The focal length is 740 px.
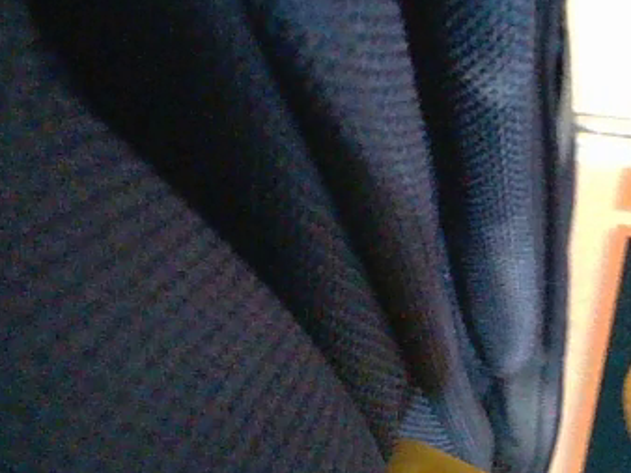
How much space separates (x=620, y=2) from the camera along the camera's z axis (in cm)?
58.4

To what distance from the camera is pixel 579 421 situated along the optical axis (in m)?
0.737

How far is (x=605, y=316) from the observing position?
2.482 ft

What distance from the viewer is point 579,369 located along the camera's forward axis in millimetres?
751

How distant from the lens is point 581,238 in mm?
786

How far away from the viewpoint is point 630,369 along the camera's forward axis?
735 millimetres

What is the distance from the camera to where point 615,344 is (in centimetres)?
74.6
